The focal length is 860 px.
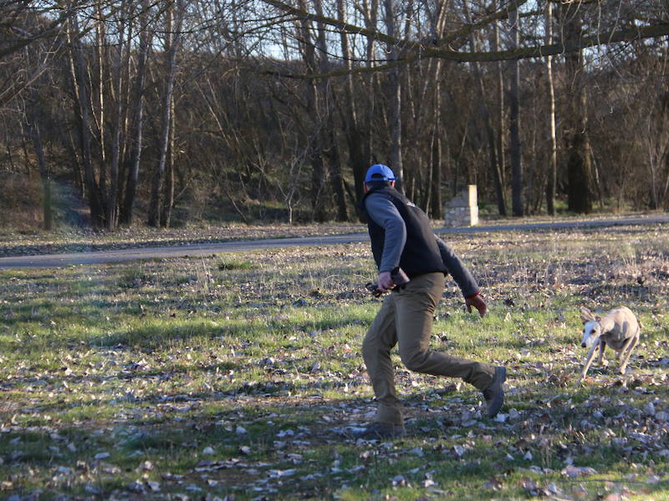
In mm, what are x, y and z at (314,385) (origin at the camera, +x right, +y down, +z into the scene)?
(-206, 1416, 8985)

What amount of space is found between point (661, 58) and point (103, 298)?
2816 cm

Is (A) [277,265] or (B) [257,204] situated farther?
(B) [257,204]

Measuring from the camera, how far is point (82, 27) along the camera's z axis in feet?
37.5

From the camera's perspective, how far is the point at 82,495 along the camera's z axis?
5.38m

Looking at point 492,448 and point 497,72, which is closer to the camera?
point 492,448

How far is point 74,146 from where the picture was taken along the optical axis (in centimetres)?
4270

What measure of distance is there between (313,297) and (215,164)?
3240 centimetres

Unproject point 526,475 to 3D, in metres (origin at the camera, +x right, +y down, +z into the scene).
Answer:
(1.29, 1.52, 5.77)

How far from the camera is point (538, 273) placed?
16309 millimetres

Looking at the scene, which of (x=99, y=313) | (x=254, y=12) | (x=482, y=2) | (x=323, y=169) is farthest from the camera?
(x=323, y=169)

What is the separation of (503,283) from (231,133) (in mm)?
30904

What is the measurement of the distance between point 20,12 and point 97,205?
25.3 metres

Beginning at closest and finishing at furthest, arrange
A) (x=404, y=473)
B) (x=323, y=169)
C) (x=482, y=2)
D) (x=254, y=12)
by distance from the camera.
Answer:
(x=404, y=473), (x=254, y=12), (x=482, y=2), (x=323, y=169)

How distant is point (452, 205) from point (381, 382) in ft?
80.1

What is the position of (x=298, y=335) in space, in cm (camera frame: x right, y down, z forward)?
(-49, 116, 1166)

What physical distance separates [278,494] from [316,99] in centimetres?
3403

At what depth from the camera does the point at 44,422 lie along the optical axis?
24.1 ft

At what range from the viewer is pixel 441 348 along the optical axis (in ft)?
34.8

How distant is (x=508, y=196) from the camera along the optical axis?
54.6 meters

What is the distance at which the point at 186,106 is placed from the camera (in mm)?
44383

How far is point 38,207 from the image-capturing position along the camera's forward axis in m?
41.9

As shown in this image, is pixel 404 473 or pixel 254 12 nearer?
pixel 404 473
